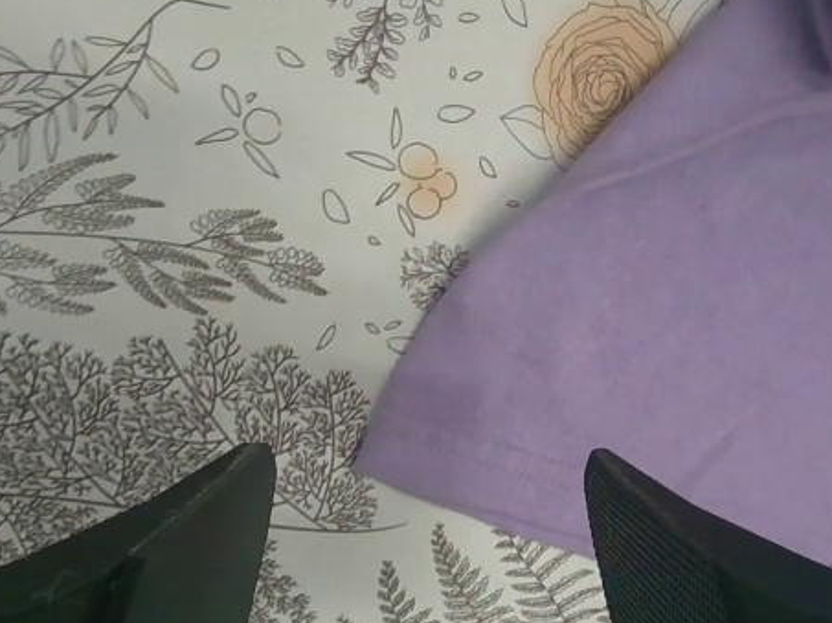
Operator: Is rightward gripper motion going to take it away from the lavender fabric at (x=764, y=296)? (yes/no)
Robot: no
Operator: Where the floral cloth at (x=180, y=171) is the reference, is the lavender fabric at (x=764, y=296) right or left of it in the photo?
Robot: right
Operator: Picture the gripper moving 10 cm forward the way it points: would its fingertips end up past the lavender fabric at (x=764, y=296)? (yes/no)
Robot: yes
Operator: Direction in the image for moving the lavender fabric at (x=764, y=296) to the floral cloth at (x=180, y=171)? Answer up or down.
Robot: up
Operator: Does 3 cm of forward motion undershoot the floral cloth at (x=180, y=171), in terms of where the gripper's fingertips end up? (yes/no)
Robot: yes
